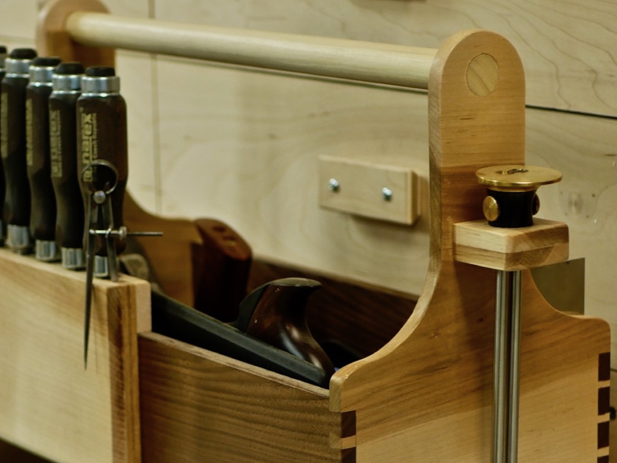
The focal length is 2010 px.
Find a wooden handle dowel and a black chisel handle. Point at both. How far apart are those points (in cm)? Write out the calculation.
Wooden handle dowel: at (261, 50), depth ≈ 129.8 cm
Black chisel handle: at (15, 144), depth ≈ 138.8 cm
Offset across the image ≈ 17.8 cm
Depth offset = 138.8 - 129.8 = 9.0 cm
Straight-line distance = √(offset across the image² + depth offset²) = √(17.8² + 9.0²) = 19.9 cm
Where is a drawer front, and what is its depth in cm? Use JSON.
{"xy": [390, 128], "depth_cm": 146.2}
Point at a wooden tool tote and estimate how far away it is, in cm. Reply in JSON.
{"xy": [369, 404], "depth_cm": 116.0}
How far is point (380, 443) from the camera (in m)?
1.17
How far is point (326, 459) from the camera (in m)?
1.17
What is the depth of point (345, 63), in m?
1.24
